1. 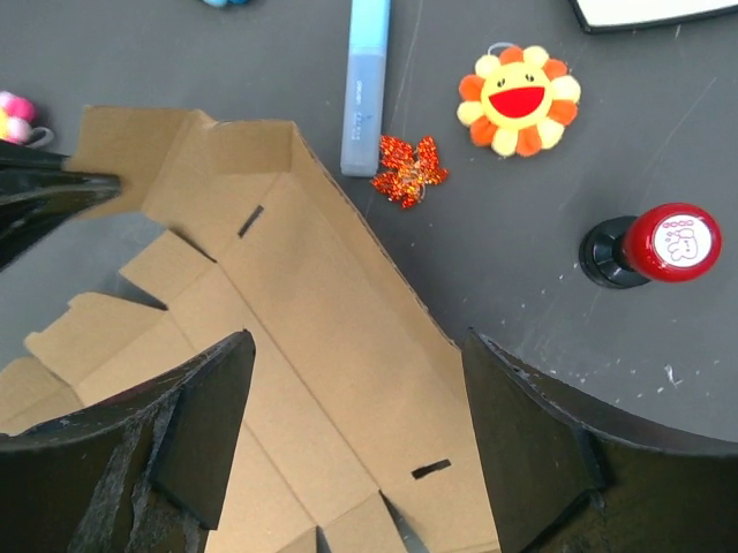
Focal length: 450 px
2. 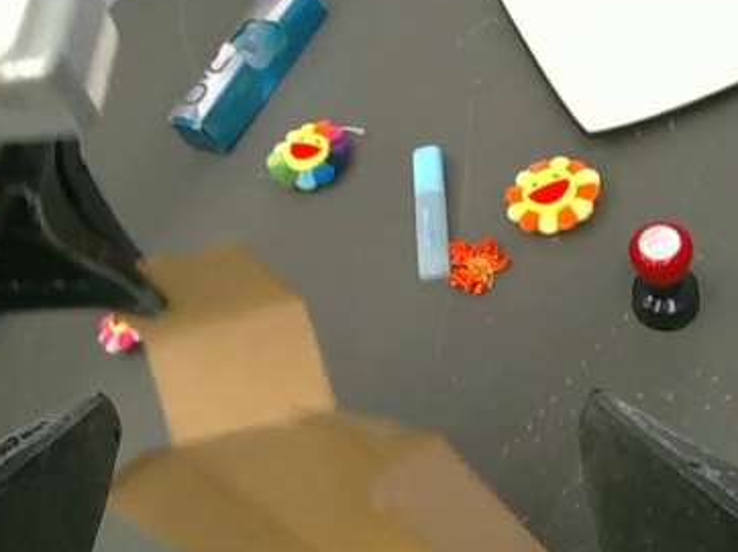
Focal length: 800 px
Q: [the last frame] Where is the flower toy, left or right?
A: Right.
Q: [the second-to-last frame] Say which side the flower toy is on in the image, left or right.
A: Right.
